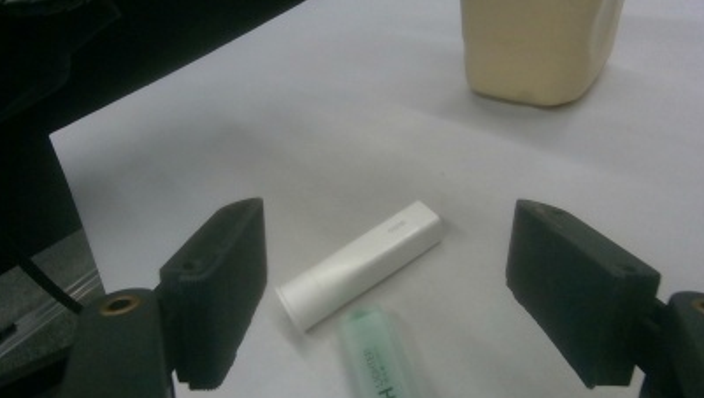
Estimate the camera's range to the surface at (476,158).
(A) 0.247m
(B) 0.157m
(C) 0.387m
A
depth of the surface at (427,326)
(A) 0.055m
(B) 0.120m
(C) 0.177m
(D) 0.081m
C
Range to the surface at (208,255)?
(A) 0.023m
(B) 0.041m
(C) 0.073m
C
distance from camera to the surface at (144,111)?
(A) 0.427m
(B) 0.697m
A
